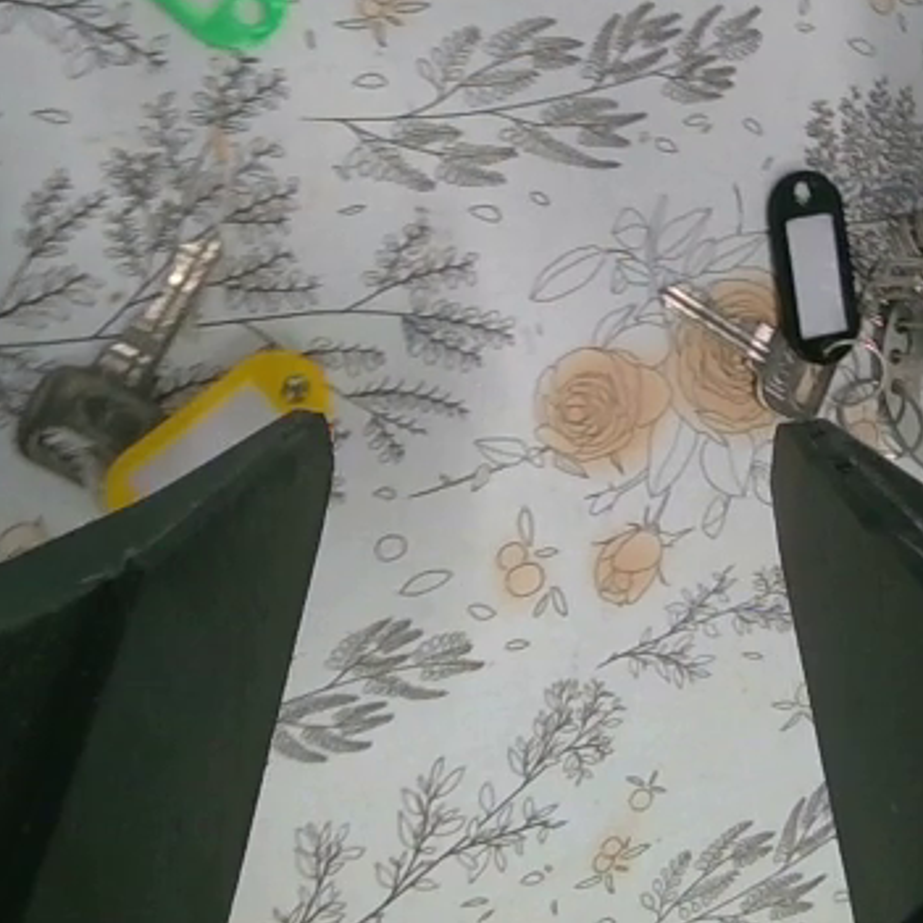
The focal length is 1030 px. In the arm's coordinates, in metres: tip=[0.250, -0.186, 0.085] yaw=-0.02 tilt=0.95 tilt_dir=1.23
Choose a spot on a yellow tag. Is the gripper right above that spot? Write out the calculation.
Yellow tag: at (277, 382)
Where the gripper would land: (406, 398)
Offset right in the picture ≈ -0.027 m
Offset up in the picture ≈ 0.004 m
Picture right, in the arm's axes = (cos(yaw), sin(yaw)) = (cos(-0.02), sin(-0.02)) = (1.000, -0.020)
Picture up, in the arm's axes = (-sin(yaw), cos(yaw)) = (0.020, 1.000)
Move = offset right × picture right + offset up × picture up = -0.027 × (1.000, -0.020) + 0.004 × (0.020, 1.000) = (-0.027, 0.005) m
New position = tip + move = (0.250, -0.186) + (-0.027, 0.005) = (0.223, -0.181) m
Length of the move = √((-0.027)² + 0.005²) = 0.027 m
Lined up (within 0.02 m)? 0.027 ≥ 0.02, so no
